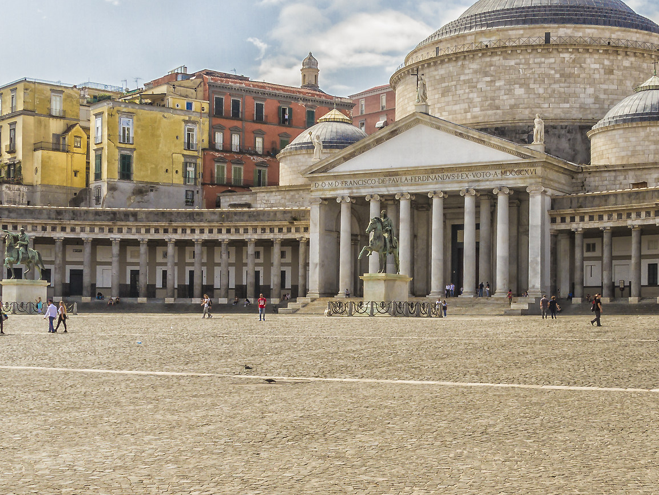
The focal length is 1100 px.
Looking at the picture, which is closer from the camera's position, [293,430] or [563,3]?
[293,430]

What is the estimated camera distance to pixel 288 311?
210 feet

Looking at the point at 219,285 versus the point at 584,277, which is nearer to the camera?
the point at 584,277

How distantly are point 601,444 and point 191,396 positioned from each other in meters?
7.58

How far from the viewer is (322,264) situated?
67782 millimetres

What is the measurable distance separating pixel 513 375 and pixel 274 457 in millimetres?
9307

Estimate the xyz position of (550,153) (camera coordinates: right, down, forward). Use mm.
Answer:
(14250, -6024, 69846)

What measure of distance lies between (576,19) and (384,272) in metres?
27.7

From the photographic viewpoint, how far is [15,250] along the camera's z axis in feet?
186

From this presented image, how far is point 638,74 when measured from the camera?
239 feet

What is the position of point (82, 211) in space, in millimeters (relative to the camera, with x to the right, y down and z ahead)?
(-16609, -2470, 75014)

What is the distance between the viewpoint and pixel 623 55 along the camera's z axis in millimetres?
72545

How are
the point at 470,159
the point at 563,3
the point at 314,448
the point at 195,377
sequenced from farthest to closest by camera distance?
the point at 563,3 → the point at 470,159 → the point at 195,377 → the point at 314,448

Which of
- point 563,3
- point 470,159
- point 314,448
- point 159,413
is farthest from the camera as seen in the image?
point 563,3

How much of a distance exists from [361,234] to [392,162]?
24.2ft

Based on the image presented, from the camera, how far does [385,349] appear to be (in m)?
28.0

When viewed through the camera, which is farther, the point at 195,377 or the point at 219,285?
the point at 219,285

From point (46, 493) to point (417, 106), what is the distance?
54.6 meters

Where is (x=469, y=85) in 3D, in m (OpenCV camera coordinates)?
(9.67, -11.13, 74.80)

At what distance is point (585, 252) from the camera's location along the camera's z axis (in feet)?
212

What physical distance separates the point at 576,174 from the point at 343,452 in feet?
181

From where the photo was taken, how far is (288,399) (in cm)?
1796

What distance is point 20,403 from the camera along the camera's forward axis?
58.1ft
